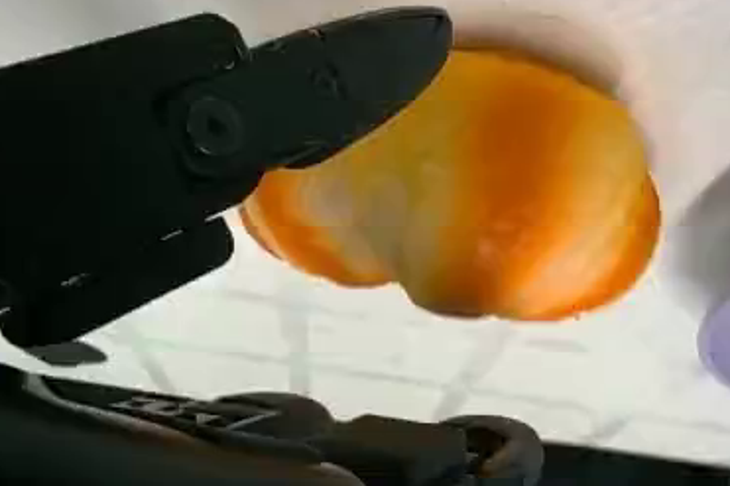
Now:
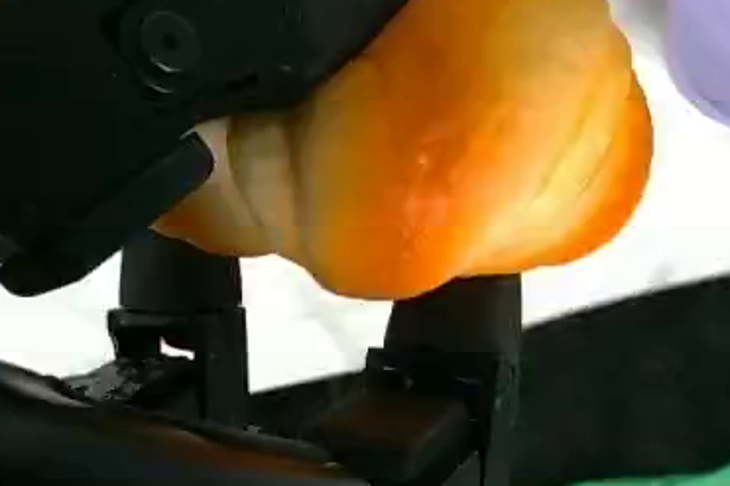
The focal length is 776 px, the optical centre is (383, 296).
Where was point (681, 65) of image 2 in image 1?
[708, 331]
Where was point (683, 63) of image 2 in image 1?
[710, 330]
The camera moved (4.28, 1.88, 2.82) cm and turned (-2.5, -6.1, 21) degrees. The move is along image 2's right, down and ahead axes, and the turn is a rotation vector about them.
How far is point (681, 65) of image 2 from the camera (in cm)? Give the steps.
In image 1: (708, 331)
Lens distortion: small
Without the rotation = (708, 331) rotated by (2.5, 6.1, -21) degrees = (793, 158)
Shift in x = 793 - 681 = 112 px
Pixels from centre = 793 - 383 = 410 px
Depth = (focal length × move right - pixels from centre × move ahead) / shift = (776 × 4.28 - 410 × 2.82) / 112 = (3321.28 - 1156.2) / 112 = 2165.08 / 112 = 19.3 cm
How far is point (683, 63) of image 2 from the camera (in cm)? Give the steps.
In image 1: (710, 330)
Lens distortion: small
Without the rotation = (710, 330) rotated by (2.5, 6.1, -21) degrees = (795, 156)
Shift in x = 795 - 683 = 112 px
Pixels from centre = 795 - 383 = 412 px
Depth = (focal length × move right - pixels from centre × move ahead) / shift = (776 × 4.28 - 412 × 2.82) / 112 = (3321.28 - 1161.84) / 112 = 2159.44 / 112 = 19.3 cm
